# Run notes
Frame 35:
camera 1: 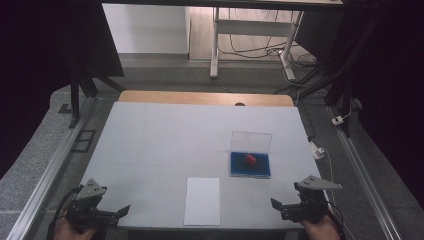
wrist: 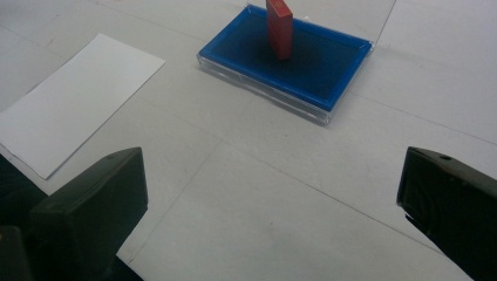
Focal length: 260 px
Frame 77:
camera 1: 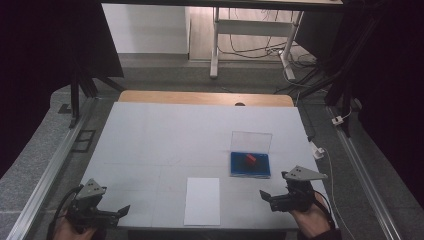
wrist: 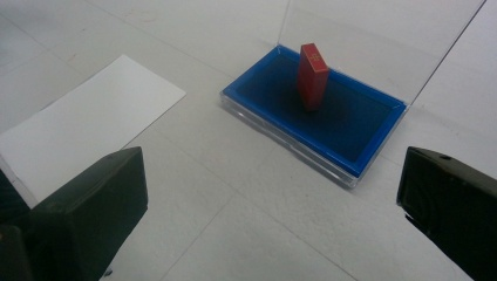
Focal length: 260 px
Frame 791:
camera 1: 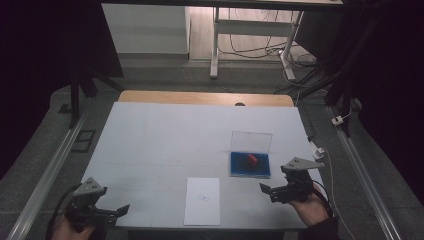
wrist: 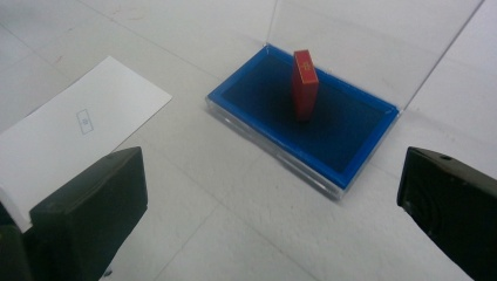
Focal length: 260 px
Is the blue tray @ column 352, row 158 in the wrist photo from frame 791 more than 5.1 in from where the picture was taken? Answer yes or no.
yes
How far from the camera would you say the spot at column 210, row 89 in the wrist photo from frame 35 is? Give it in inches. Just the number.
9.2
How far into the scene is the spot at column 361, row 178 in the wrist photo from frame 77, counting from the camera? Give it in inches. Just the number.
7.5
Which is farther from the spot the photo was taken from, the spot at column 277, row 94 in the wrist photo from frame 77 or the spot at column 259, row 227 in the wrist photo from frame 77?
spot at column 277, row 94 in the wrist photo from frame 77
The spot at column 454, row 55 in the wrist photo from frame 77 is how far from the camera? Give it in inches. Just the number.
10.2
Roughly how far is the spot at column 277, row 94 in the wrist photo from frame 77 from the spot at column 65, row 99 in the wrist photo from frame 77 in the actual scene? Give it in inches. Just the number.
8.4
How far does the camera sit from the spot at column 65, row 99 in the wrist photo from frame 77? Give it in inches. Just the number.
10.1
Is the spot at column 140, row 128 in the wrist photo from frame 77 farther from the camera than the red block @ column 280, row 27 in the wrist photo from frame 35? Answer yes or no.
yes
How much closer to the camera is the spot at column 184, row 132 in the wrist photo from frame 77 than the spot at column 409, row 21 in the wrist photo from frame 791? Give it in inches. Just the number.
1.8
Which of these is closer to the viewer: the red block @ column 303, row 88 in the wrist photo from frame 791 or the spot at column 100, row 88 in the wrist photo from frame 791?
red block @ column 303, row 88 in the wrist photo from frame 791
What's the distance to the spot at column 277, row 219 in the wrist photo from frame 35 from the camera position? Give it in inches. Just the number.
6.7
